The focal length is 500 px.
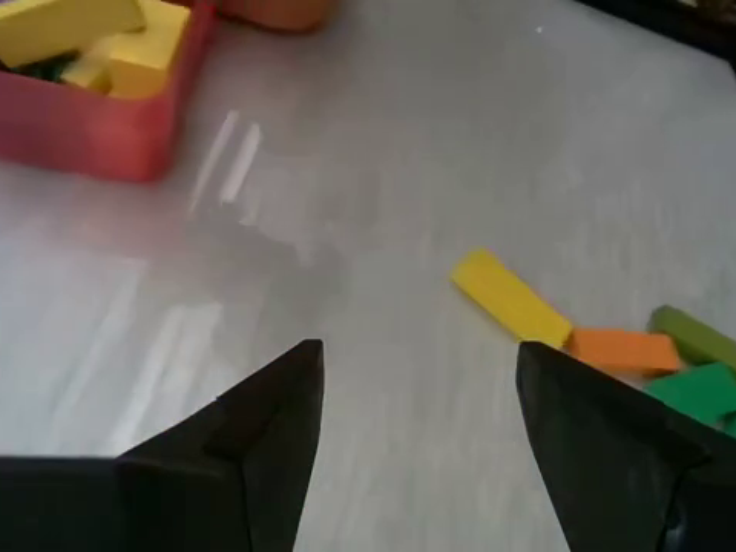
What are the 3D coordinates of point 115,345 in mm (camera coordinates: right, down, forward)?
(-123, 34, 238)

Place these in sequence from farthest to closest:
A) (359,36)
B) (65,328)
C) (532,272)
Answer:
(359,36) > (532,272) > (65,328)

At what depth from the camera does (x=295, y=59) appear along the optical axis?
391 millimetres

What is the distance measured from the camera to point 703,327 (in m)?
0.331

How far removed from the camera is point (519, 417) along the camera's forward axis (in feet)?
0.908

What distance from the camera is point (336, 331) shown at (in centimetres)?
27.4

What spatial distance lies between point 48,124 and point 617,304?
358 millimetres

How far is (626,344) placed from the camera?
0.305 meters

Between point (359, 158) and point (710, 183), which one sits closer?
point (359, 158)

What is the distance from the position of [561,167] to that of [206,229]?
0.287 metres

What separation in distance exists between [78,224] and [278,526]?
0.811 feet

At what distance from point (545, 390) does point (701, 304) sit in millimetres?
349

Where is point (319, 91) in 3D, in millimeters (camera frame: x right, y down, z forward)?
(-37, -140, 378)

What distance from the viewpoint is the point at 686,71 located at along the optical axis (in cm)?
56.9

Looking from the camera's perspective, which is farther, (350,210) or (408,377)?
(350,210)

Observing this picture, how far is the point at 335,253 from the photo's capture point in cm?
30.2

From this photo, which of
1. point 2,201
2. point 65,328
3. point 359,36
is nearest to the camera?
point 65,328

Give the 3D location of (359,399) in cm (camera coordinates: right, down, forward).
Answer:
(-0.4, 6.4, 25.7)

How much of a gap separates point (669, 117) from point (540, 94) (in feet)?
0.495

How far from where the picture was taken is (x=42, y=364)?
8.86 inches

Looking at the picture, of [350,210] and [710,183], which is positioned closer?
[350,210]

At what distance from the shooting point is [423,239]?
327 millimetres
